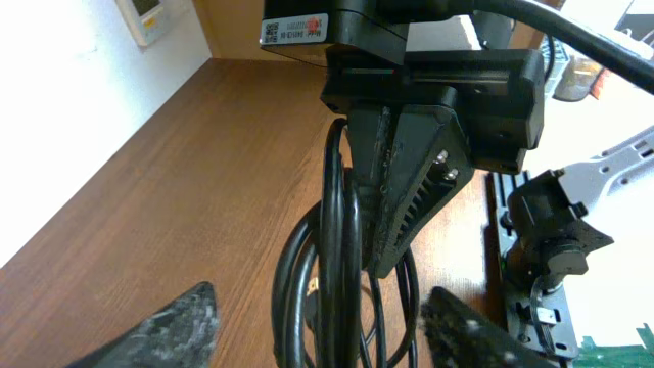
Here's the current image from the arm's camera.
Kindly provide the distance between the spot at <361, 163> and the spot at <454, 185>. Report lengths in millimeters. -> The distance is about 54 millimeters.
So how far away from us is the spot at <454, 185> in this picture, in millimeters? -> About 170 millimeters.
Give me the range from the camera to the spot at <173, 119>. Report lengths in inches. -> Roughly 30.4 inches from the viewpoint.
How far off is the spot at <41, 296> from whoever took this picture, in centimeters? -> It's 48.4 centimeters away.
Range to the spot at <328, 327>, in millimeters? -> Estimated at 114 millimeters.
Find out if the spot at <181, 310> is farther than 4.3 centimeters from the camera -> yep
